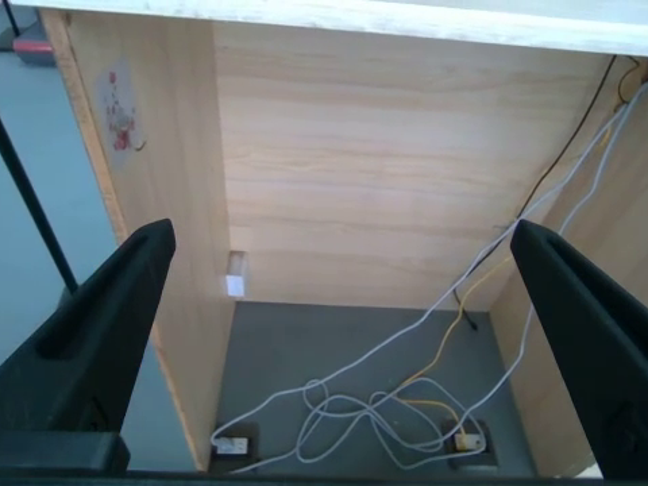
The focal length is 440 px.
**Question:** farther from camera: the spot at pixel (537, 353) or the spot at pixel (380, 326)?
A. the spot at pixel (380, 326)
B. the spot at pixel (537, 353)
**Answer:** A. the spot at pixel (380, 326)

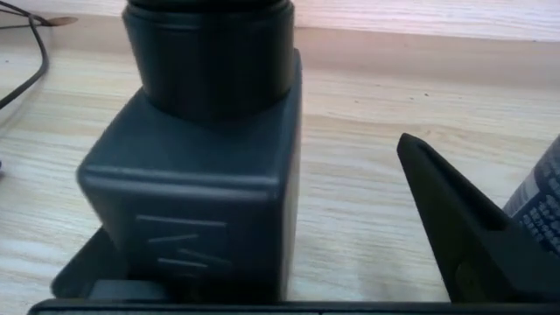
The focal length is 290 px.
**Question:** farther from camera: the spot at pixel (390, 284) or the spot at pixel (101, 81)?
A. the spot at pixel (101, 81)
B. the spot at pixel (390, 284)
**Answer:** A. the spot at pixel (101, 81)

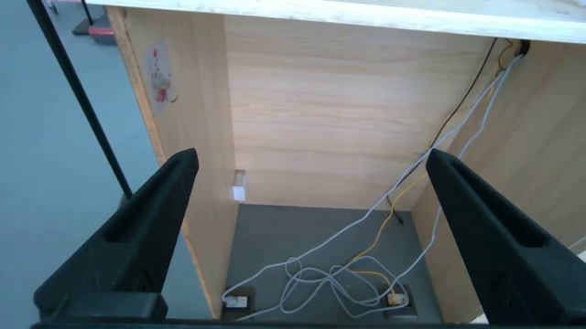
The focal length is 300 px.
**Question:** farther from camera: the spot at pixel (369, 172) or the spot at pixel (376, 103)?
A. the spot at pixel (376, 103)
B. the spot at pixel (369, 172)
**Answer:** B. the spot at pixel (369, 172)

